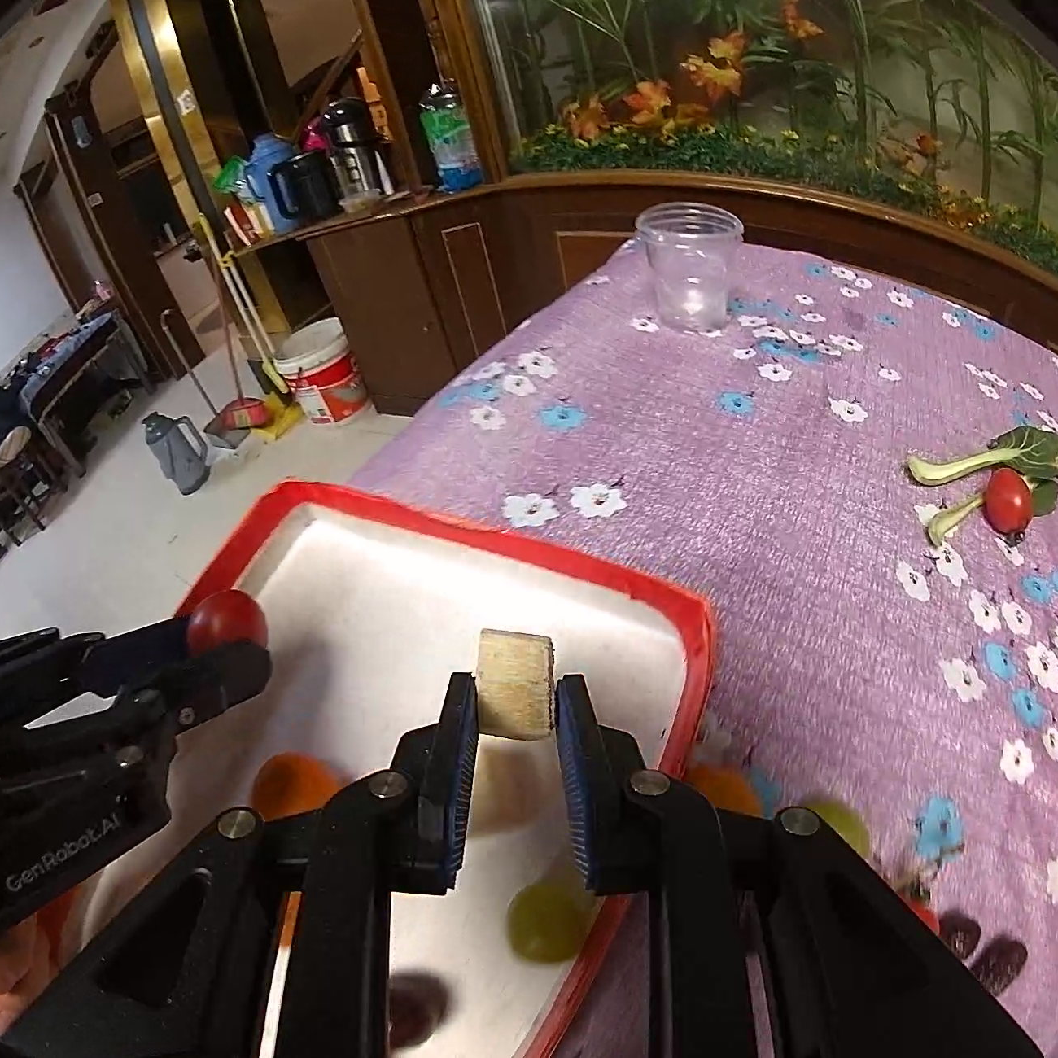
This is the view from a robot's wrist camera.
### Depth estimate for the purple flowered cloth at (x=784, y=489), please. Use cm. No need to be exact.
22 cm

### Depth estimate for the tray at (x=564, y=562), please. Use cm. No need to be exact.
18 cm

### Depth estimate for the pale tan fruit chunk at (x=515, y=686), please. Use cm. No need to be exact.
11 cm

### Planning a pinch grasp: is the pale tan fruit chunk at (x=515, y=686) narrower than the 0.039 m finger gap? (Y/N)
Y

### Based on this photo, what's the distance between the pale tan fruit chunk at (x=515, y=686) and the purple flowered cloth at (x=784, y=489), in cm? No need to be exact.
18 cm

